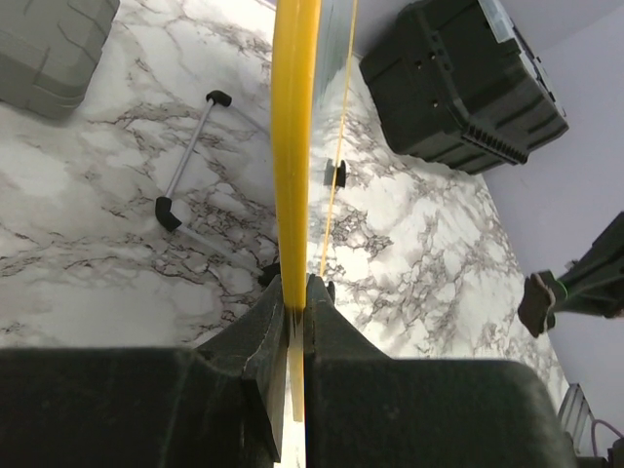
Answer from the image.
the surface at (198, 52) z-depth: 36.2 centimetres
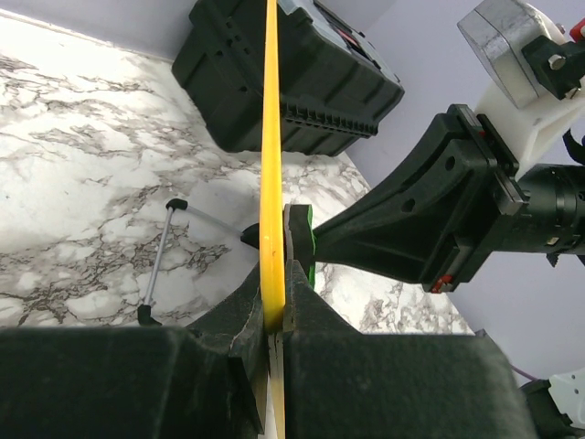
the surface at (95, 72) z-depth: 43.0 centimetres
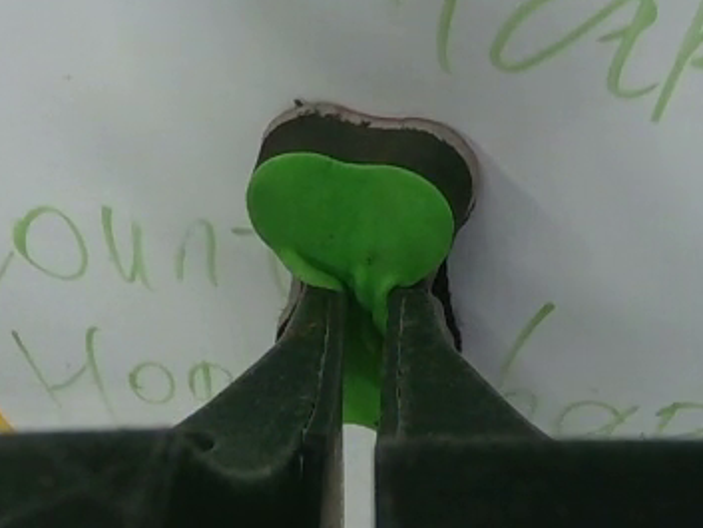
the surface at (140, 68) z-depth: 14.3 centimetres
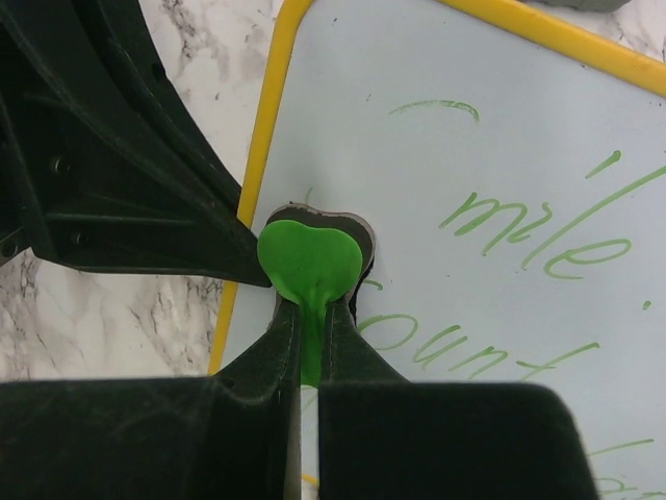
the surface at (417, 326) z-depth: 16.4 centimetres
